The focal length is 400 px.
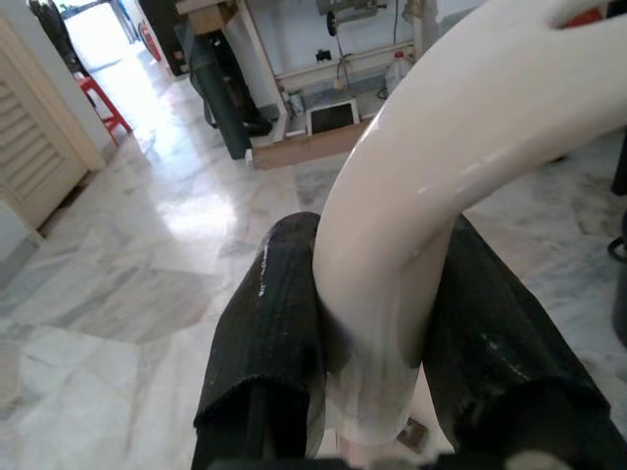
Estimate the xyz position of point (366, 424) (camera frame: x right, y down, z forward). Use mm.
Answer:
(12, 46, 92)

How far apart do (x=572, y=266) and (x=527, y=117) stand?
1.031 metres

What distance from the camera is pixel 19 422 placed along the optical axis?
3.345 ft

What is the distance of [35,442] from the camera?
96.4cm

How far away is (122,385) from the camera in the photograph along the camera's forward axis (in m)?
1.025

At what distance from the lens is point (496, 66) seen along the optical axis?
6.8 cm

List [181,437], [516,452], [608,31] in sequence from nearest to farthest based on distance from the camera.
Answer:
[608,31] < [516,452] < [181,437]

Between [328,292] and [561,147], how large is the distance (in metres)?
0.055

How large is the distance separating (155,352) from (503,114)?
3.839ft

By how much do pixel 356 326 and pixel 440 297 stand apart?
16 mm

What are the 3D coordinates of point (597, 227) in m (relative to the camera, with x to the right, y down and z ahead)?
(0.705, -0.002, 0.986)

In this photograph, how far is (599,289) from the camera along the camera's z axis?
2.854 ft

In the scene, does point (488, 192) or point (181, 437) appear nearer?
point (488, 192)

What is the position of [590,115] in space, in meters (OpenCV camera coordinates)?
(0.047, -0.019, 0.067)

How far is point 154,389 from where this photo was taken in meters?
0.994

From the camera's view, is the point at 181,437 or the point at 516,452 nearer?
the point at 516,452

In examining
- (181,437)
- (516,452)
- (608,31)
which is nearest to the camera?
(608,31)

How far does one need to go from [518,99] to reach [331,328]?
1.98 inches

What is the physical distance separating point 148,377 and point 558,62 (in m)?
1.145

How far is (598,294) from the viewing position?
2.836 ft

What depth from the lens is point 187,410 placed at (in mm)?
927

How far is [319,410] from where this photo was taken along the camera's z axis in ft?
0.212

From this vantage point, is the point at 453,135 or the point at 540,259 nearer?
the point at 453,135
